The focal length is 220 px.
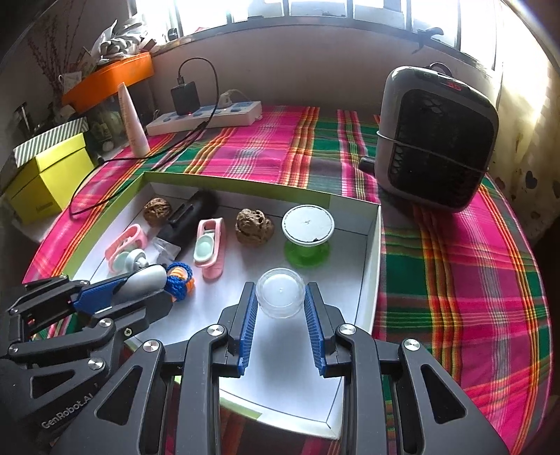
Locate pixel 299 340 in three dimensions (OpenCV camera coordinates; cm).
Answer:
(1.3, 6.5, 12.1)

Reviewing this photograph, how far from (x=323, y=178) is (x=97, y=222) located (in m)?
0.24

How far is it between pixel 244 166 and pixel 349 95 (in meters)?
0.34

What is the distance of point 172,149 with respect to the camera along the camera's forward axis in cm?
31.3

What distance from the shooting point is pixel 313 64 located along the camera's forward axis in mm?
356

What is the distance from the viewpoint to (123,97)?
0.23 meters

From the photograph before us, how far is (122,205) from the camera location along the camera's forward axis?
0.18 m

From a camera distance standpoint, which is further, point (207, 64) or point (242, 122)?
point (207, 64)

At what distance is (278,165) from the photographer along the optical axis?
240 mm

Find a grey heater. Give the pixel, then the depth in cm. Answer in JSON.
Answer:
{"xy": [434, 140], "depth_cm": 13.1}

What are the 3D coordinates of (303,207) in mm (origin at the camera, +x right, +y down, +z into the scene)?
(17, -18, 145)

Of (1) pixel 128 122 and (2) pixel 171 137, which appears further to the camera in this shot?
(2) pixel 171 137

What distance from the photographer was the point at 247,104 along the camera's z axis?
1.146ft

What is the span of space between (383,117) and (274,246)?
148 millimetres

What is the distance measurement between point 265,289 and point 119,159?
409mm

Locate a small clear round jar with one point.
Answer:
(280, 297)

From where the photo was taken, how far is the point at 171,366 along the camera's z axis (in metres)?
0.06

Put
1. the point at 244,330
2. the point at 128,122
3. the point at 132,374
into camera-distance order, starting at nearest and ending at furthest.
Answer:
the point at 132,374 → the point at 244,330 → the point at 128,122

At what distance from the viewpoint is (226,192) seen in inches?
7.22
